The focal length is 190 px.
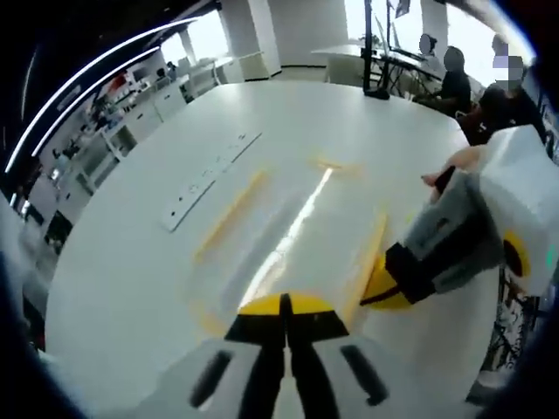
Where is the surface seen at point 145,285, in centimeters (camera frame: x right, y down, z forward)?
(-22.5, 12.5, 21.9)

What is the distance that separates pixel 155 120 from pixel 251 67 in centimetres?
282.8

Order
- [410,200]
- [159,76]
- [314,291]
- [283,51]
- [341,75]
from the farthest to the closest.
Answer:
[283,51]
[159,76]
[341,75]
[410,200]
[314,291]

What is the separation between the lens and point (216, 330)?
0.583 ft

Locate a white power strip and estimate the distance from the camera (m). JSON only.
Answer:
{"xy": [209, 181], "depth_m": 0.333}

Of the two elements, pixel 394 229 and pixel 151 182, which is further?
pixel 151 182

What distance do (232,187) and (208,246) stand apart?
11.4 cm

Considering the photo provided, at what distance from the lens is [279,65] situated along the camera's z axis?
3639mm

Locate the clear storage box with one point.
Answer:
(293, 230)

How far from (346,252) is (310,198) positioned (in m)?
0.10

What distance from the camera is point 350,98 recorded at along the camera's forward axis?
488 mm

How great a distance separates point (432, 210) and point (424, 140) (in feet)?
1.27

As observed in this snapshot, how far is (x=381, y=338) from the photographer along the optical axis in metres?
0.15

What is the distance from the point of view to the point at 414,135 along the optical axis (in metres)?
0.34

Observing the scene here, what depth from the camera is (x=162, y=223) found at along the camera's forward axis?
0.29 metres

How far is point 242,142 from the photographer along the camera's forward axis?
1.294 ft

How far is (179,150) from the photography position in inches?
17.30

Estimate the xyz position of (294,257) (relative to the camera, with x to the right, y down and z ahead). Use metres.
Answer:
(0.014, 0.060, 0.223)

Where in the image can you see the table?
(114,278)

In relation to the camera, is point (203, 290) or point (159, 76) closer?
point (203, 290)
